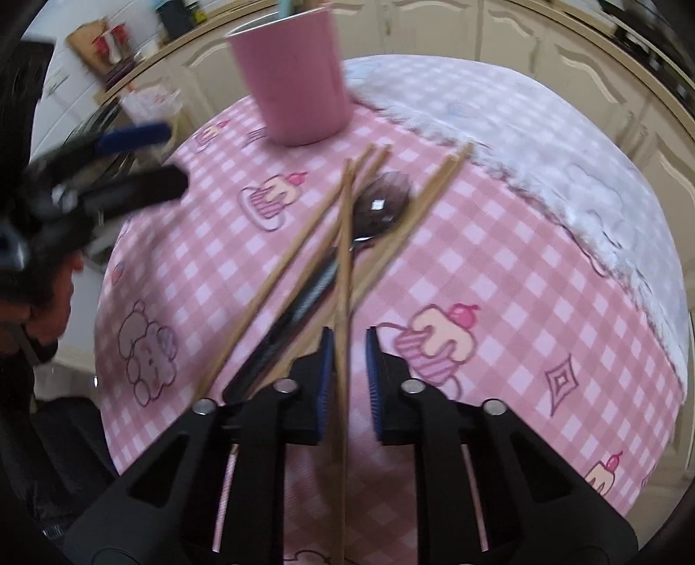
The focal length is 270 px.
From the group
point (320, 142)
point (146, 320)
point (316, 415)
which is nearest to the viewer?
point (316, 415)

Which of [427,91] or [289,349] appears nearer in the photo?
[289,349]

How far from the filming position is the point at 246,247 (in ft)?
0.548

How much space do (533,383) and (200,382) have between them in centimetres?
18.6

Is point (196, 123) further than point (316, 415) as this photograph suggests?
Yes

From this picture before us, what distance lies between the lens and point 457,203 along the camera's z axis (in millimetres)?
156

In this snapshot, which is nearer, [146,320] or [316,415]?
[316,415]

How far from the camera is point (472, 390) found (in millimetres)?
111

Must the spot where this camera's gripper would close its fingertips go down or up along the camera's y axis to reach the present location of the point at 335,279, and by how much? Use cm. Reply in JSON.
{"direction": "up", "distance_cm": 3.0}

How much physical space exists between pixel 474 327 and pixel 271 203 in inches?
5.93

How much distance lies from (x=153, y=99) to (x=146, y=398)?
117.4cm

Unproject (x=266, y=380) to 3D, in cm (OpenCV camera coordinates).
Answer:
(-4.4, 6.0, 12.8)

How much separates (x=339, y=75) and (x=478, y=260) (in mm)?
165

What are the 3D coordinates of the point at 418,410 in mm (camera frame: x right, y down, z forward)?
(20, 42, 69)

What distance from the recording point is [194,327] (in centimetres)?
14.8

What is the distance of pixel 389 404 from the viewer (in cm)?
7.3

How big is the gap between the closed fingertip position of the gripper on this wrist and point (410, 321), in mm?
31

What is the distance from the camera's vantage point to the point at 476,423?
0.064 meters

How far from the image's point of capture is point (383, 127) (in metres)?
0.197

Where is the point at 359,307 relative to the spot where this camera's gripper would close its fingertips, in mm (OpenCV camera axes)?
(4, -16, 9)

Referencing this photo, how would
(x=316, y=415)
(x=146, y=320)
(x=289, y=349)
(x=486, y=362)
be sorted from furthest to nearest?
(x=146, y=320)
(x=289, y=349)
(x=486, y=362)
(x=316, y=415)

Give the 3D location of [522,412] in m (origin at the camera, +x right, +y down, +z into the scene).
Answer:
(0.086, 0.073, 0.099)

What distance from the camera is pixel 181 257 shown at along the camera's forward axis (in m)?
0.174

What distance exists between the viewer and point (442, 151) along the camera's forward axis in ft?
0.578

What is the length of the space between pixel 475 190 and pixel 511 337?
0.096 meters

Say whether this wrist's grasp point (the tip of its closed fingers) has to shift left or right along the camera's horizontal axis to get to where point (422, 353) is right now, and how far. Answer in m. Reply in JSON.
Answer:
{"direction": "right", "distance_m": 0.034}

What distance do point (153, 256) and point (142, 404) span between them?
121 millimetres
